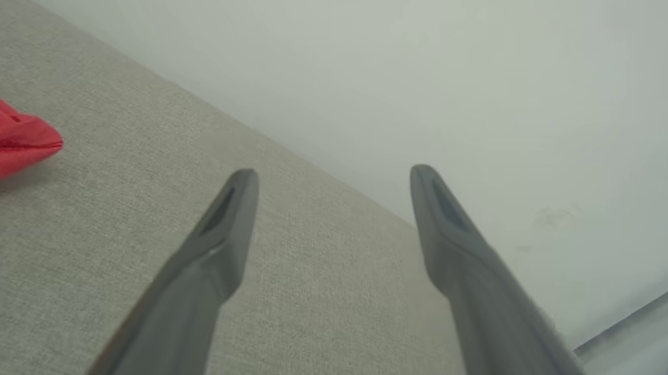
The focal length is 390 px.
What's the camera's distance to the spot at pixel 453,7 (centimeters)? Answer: 57.0 cm
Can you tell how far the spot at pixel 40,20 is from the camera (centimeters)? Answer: 36.1 cm
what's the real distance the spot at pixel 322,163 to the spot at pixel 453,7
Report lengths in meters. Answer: 0.344 m
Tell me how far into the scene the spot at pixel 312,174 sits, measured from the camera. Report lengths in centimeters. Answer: 47.9 cm
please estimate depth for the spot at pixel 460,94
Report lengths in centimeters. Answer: 65.5 cm
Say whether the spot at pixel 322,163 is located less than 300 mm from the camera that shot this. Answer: No
